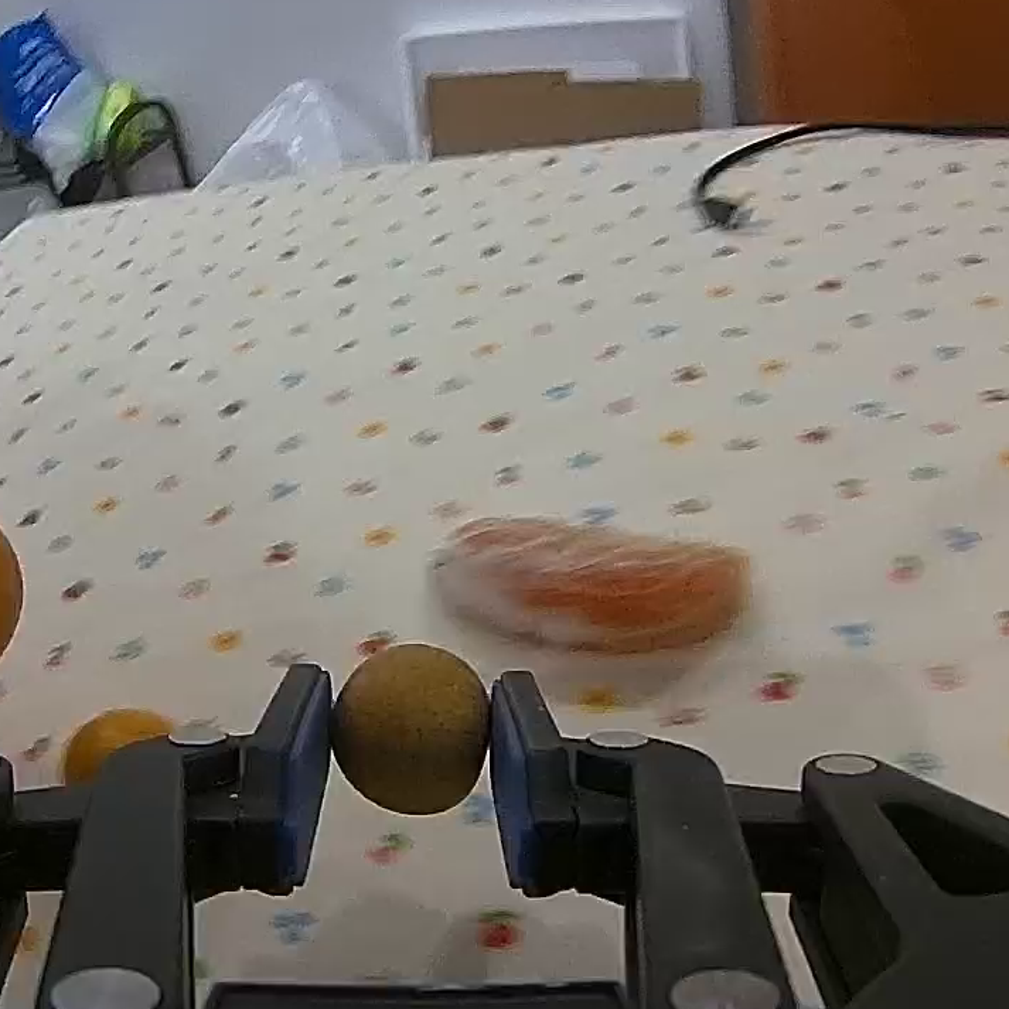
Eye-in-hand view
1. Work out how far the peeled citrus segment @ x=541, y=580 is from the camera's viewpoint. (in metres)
approximately 0.215 metres
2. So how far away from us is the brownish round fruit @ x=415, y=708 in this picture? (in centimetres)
approximately 12.2 centimetres
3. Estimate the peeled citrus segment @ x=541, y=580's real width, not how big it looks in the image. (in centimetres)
approximately 2.6 centimetres
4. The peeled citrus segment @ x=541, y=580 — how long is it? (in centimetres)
approximately 6.7 centimetres
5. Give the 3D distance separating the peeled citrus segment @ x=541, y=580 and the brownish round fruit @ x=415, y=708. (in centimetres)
approximately 9.6 centimetres
